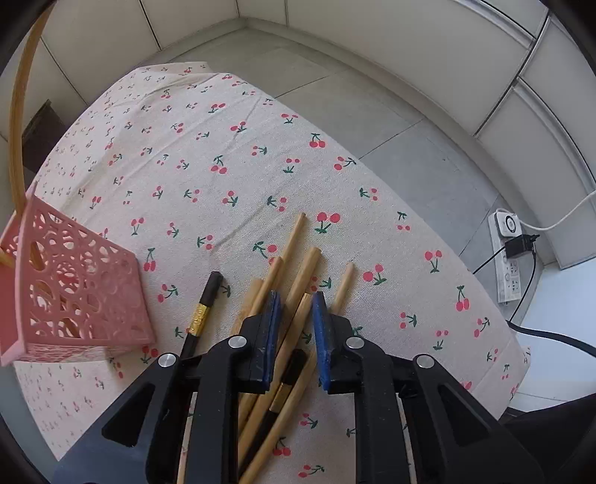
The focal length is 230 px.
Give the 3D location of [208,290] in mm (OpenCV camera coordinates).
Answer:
(-53, 28, 127)

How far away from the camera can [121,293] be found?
10.6 centimetres

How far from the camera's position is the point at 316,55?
0.615 metres

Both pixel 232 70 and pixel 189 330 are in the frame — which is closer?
pixel 189 330

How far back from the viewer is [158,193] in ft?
0.509

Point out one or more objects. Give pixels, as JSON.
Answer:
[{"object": "pink basket", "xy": [74, 286]}]

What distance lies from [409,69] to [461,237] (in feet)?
1.406

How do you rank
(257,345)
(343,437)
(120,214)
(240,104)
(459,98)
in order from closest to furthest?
(257,345), (343,437), (120,214), (240,104), (459,98)

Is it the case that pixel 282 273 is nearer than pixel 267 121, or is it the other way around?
pixel 282 273

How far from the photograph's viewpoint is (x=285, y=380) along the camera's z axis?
4.40 inches

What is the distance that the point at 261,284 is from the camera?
130 mm

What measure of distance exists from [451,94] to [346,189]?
49.2 centimetres

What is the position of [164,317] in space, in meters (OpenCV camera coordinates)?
(-0.088, 0.049, 0.128)

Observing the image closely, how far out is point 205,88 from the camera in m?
0.196

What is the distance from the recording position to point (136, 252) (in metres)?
0.142

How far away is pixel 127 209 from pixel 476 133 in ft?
2.120

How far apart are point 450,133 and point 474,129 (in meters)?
0.098

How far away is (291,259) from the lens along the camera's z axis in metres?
0.136
